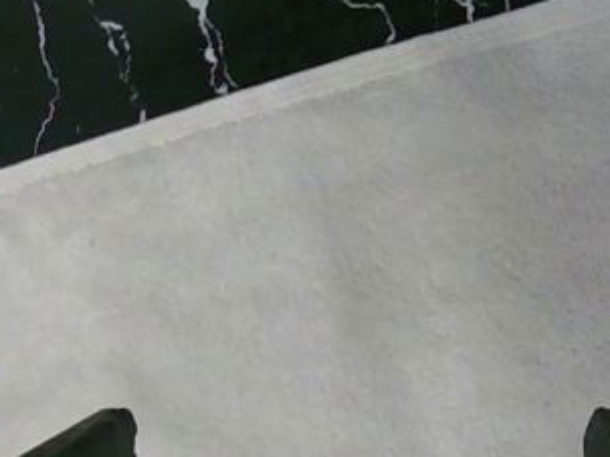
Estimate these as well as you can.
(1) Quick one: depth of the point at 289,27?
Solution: 24.9 cm
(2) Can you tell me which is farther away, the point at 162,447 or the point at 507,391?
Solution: The point at 162,447
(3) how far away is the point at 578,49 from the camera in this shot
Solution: 20.7 cm
